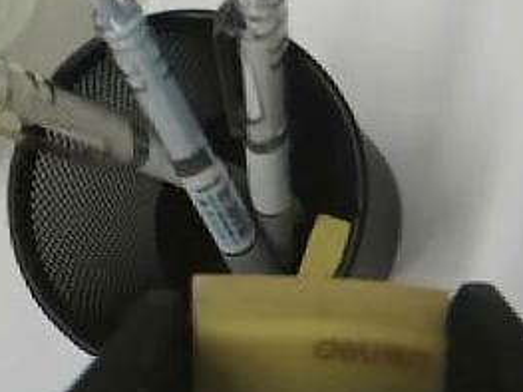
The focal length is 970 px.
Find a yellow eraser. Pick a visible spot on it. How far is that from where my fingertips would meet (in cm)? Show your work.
Where the fingertips would meet: at (323, 365), depth ≈ 12.1 cm
Yellow eraser: at (317, 371), depth ≈ 11.0 cm
Forward = object depth − fingertip depth = 11.0 − 12.1 = -1.1 cm
Right of the fingertips ≈ -0.1 cm
Down from the fingertips ≈ -0.2 cm
Straight-line distance = √(forward² + right² + down²) = √((-1.1)² + (-0.1)² + (-0.2)²) = 1.1 cm
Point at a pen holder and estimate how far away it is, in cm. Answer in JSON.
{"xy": [104, 235], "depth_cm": 25.7}
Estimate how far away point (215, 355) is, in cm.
10.9
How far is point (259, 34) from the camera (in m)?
0.20
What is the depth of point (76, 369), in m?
0.30
